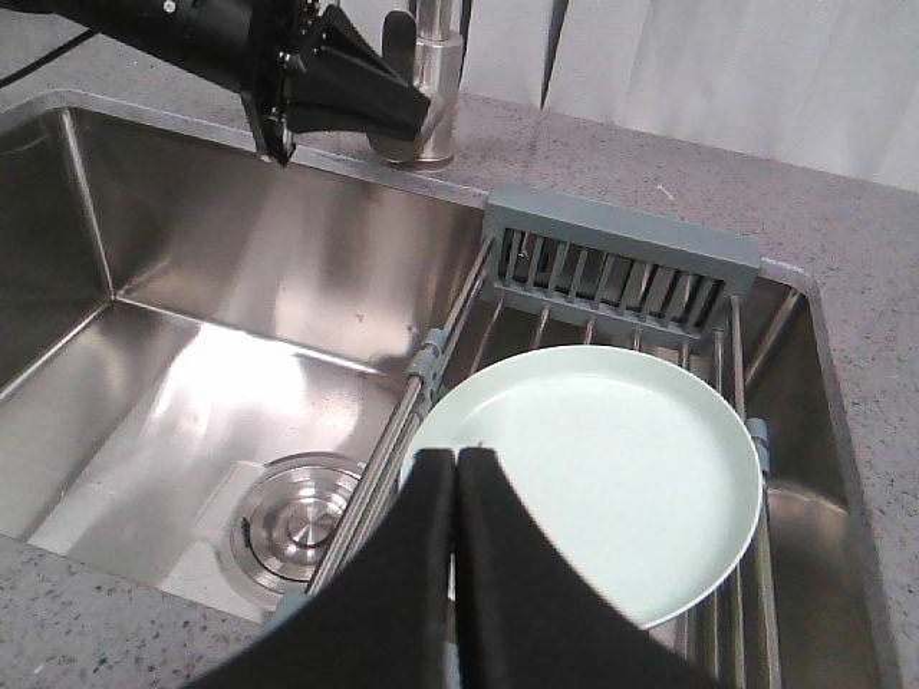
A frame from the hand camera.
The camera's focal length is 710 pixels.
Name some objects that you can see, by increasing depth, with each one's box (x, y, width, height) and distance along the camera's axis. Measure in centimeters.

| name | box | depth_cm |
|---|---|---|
| white plate | [402, 346, 359, 283] | 37.6 |
| gray dish rack | [310, 185, 473, 504] | 52.4 |
| metal sink strainer | [228, 452, 135, 141] | 53.0 |
| stainless steel sink | [0, 108, 886, 580] | 67.7 |

